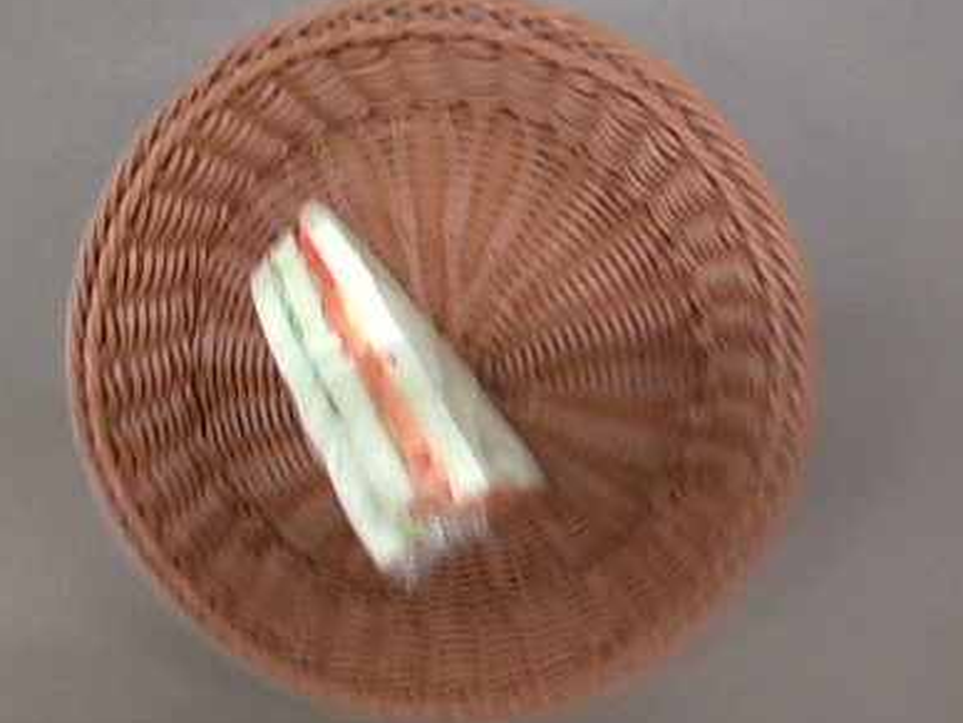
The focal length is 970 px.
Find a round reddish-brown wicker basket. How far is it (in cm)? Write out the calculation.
Location: (562, 202)
Endpoints: (178, 91), (703, 617)
Size in the image = √((703 - 178)² + (617 - 91)²) = 743 px
Physical size ≈ 28.7 cm
Depth = focal length × physical size / size in the image = 970 × 28.7 / 743 = 37.5 cm
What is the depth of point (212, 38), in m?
0.390
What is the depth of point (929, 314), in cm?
42.5
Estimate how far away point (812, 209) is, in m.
0.412
